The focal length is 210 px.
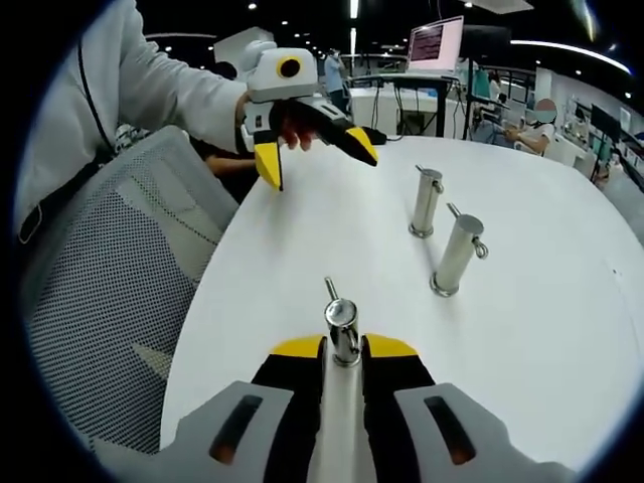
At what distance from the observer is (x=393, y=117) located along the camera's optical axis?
1584 mm

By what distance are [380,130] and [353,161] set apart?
66.14 inches

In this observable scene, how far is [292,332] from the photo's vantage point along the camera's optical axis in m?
0.14

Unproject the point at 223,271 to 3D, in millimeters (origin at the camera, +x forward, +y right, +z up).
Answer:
(187, -108, -27)

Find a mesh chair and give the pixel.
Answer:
(111, 292)

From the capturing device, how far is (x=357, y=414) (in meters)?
0.09

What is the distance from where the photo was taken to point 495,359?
0.10 metres

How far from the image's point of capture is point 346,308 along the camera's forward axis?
3.51 inches

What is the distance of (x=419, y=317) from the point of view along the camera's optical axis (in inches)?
5.45

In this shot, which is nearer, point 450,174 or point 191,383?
point 191,383

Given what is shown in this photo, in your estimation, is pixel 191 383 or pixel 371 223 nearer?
pixel 191 383

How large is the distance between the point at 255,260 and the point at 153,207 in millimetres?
149

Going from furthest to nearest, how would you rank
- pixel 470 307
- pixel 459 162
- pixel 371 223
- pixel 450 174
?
pixel 459 162, pixel 450 174, pixel 371 223, pixel 470 307

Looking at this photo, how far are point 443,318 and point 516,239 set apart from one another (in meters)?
0.15

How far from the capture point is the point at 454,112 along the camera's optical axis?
1403mm

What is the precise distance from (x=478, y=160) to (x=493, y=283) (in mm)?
329

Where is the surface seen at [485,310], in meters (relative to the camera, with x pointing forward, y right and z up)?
(0.131, 0.119, -0.053)

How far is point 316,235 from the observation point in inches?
8.34
